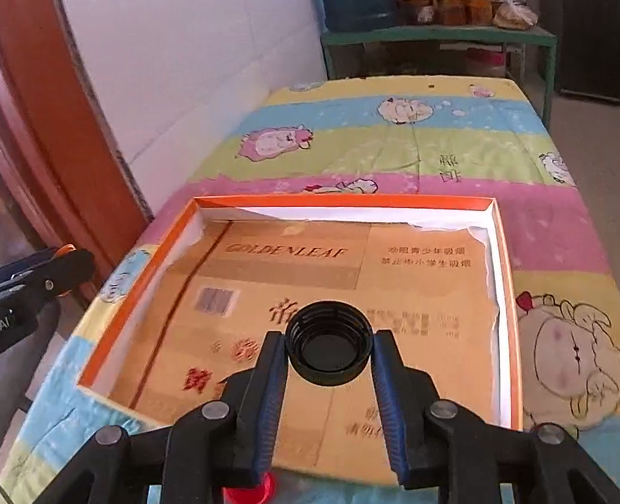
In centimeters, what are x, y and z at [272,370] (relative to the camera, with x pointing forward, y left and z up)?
(9.4, 1.0, -3.2)

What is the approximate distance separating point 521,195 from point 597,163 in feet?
4.338

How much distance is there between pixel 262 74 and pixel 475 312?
26.21 inches

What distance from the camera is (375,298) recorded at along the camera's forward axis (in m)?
0.265

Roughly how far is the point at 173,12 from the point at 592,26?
2.177m

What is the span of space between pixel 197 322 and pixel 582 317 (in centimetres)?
30.4

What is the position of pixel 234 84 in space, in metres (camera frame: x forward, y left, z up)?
(0.598, 0.142, 0.305)

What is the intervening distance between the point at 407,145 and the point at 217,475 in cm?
43.4

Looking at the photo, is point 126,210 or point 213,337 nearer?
point 213,337

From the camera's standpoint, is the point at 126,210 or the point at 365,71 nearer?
the point at 126,210

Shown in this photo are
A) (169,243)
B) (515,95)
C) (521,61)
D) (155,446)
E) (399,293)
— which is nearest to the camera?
(155,446)

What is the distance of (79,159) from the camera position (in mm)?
320

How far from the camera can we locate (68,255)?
0.526ft

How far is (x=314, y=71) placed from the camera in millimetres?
1030

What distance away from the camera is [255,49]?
2.168 ft

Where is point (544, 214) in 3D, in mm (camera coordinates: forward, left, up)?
(296, -227, 37)

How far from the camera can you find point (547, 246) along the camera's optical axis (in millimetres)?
268

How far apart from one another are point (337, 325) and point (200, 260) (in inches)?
9.53

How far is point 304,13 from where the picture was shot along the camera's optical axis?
91.5 cm

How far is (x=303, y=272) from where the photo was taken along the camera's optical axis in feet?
0.984

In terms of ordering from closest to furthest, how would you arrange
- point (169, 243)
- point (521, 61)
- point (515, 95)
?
point (169, 243)
point (515, 95)
point (521, 61)

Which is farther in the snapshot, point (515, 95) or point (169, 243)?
point (515, 95)

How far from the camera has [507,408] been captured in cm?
17.2
